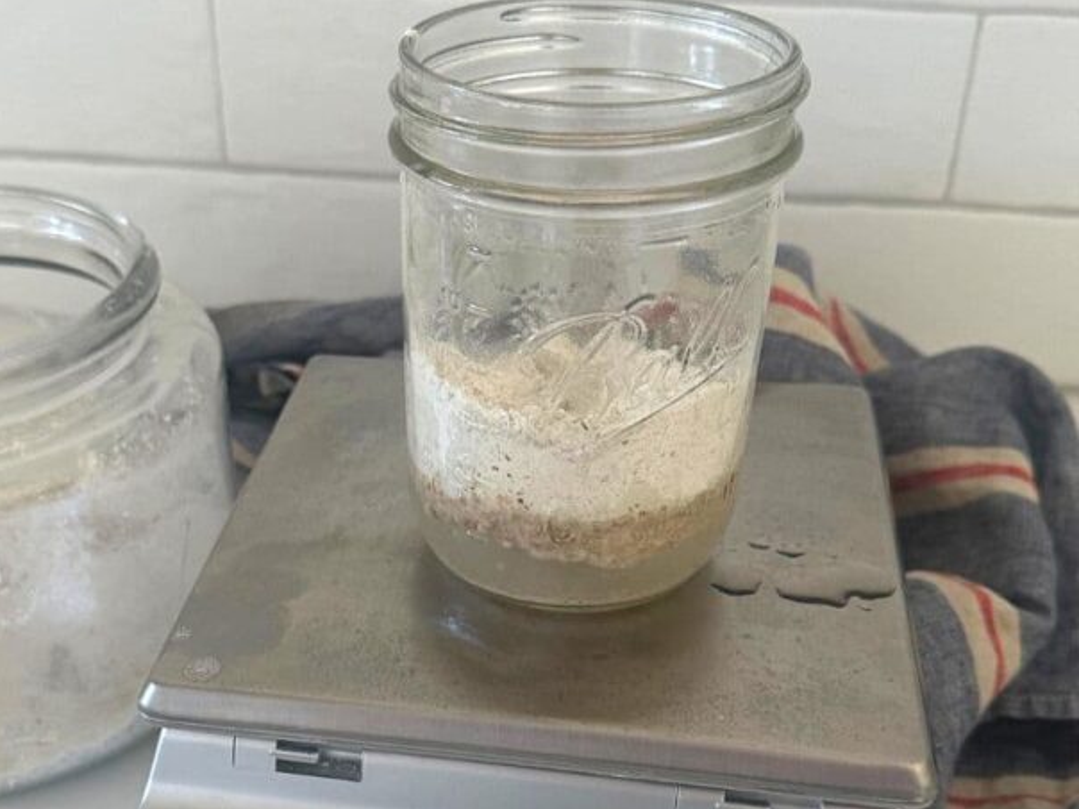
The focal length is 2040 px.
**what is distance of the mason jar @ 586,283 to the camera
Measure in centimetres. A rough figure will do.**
Maybe 44 centimetres.

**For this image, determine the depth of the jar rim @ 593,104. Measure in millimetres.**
Maybe 427 millimetres.

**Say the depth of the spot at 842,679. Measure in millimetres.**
It's about 435 millimetres away.

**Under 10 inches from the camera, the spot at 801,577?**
no

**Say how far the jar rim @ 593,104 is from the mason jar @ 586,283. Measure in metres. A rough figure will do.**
Just about 0.04 metres.

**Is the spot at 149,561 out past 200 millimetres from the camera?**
yes

